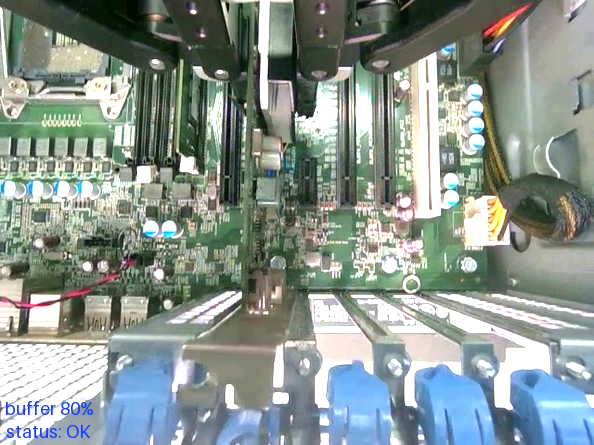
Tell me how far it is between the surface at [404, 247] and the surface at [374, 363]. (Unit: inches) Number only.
4.7
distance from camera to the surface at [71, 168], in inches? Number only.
7.7
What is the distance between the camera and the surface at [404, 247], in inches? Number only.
7.6
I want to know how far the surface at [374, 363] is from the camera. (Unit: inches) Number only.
3.2
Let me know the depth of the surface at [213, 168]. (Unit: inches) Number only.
7.8
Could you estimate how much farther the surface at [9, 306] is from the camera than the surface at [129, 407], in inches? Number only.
3.7
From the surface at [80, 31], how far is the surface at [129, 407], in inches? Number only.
3.3
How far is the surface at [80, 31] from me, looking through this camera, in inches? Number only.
3.3
